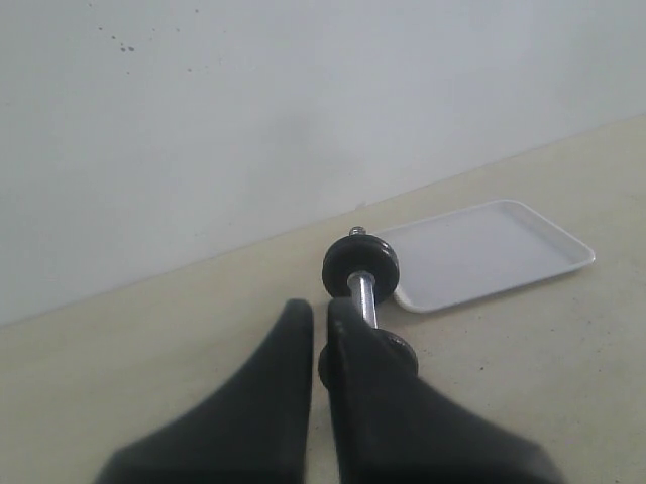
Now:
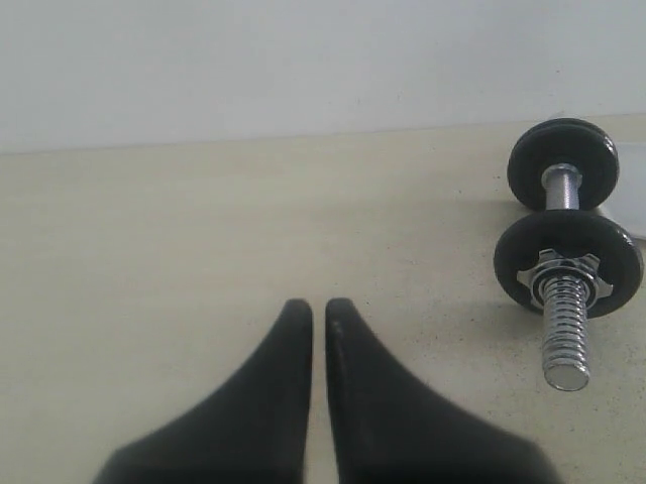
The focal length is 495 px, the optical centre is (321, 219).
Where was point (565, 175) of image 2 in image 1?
[362, 280]
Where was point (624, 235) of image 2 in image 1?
[393, 341]
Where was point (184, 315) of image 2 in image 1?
out of view
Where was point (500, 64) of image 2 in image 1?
[303, 180]
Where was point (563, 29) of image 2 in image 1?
[342, 146]
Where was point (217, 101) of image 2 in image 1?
[62, 270]
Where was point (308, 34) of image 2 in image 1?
[135, 196]
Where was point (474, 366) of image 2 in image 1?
[322, 469]
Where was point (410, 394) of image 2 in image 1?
on the gripper
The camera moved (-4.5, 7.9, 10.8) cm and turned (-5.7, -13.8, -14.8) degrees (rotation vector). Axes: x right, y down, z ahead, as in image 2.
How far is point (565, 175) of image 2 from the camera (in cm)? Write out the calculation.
Match in image 1: (362, 280)
Lens distortion: small
Corrected for the turn = (362, 280) rotated by (5.7, 13.8, 14.8) degrees = (473, 257)
Parallax in x = 473 - 565 = -92 px
Pixels from centre = 473 - 321 = 152 px
Depth = (focal length * move right - pixels from centre * move ahead) / parallax = (495 * (-4.5) - 152 * 10.8) / (-92) = (-2227.5 - 1641.6) / (-92) = -3869.1 / (-92) = 42.1 cm
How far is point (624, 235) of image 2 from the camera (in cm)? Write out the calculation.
Match in image 1: (393, 341)
Lens distortion: small
Corrected for the turn = (393, 341) rotated by (5.7, 13.8, 14.8) degrees = (488, 326)
Parallax in x = 488 - 624 = -136 px
Pixels from centre = 488 - 321 = 167 px
Depth = (focal length * move right - pixels from centre * move ahead) / parallax = (495 * (-4.5) - 167 * 10.8) / (-136) = (-2227.5 - 1803.6) / (-136) = -4031.1 / (-136) = 29.6 cm
